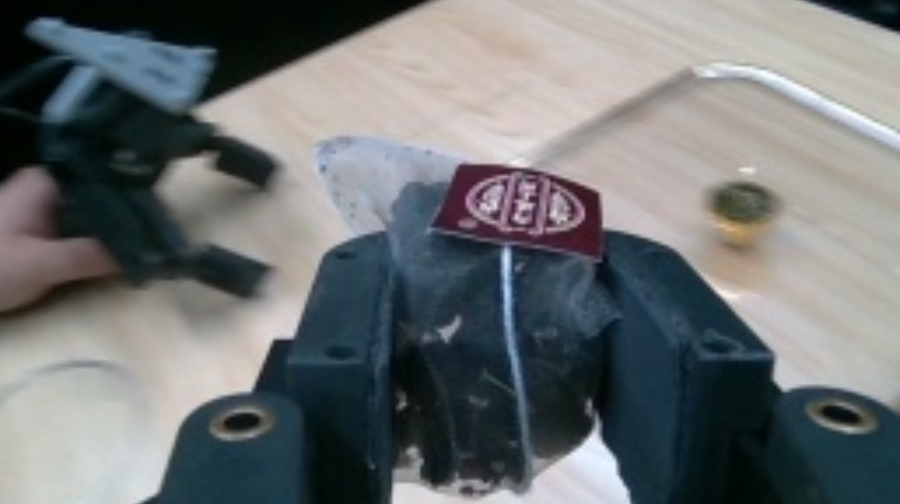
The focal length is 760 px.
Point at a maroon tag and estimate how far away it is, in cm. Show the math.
Location: (520, 208)
Edges: (447, 196), (599, 219)
Span in the image = √((599 − 447)² + (219 − 196)²) = 154 px
Real span ≈ 2.0 cm
Distance = focal length × real span / span in the image = 760 × 2.0 / 154 = 9.9 cm
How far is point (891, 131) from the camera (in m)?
0.428
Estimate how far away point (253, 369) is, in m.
0.382
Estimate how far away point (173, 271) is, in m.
0.379
